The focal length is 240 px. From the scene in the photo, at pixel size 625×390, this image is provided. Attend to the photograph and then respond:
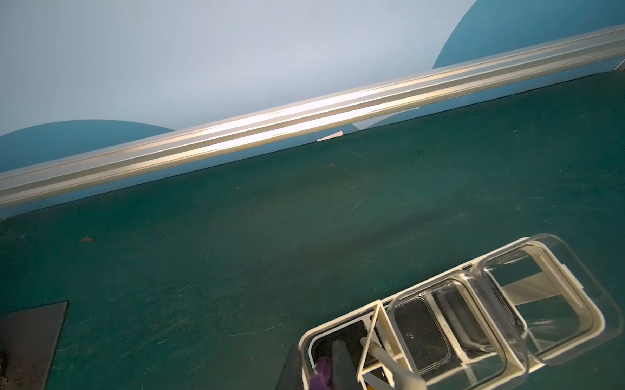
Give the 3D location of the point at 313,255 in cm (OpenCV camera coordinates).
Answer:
(0.1, 7.6, 30.6)

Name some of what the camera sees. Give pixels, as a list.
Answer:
- purple toothbrush (321, 378)
- white bristle brush (394, 368)

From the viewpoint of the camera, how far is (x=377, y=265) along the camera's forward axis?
0.293 meters

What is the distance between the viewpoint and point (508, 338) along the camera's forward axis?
16.4 cm

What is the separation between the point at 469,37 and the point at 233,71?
31.7 cm

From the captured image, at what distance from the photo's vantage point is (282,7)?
0.267 metres

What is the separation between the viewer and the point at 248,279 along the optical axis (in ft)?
0.971

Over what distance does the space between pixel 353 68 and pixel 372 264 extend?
248 mm

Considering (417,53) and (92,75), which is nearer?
(92,75)

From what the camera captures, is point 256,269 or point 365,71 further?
point 365,71

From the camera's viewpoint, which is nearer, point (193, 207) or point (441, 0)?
point (441, 0)

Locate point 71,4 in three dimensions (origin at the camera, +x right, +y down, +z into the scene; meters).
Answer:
(-0.213, -0.158, 0.227)

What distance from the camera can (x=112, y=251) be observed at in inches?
13.08

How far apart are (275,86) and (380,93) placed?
14.4 centimetres

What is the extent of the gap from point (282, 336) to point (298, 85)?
30.3 cm

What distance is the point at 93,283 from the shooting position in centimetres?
31.1

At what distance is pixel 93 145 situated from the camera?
33.1cm

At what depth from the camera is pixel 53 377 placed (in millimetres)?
258
